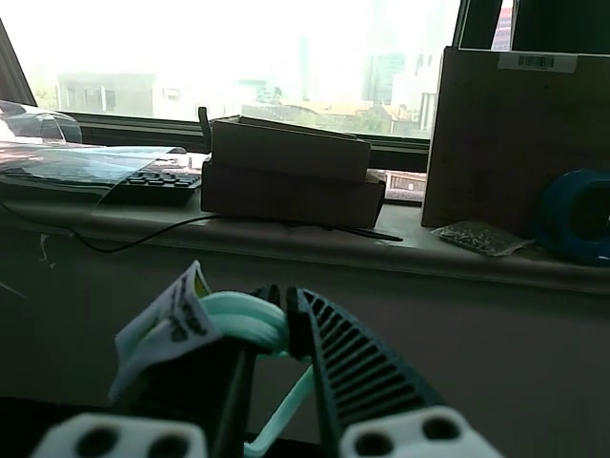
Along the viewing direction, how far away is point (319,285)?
0.457 m
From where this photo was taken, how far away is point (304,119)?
0.839 m
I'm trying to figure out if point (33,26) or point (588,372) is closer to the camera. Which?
point (588,372)
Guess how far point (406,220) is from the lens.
0.521 m
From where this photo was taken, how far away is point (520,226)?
0.490 m
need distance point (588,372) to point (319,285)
0.323 m
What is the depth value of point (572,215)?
0.454 m
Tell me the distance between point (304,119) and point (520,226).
0.481 m
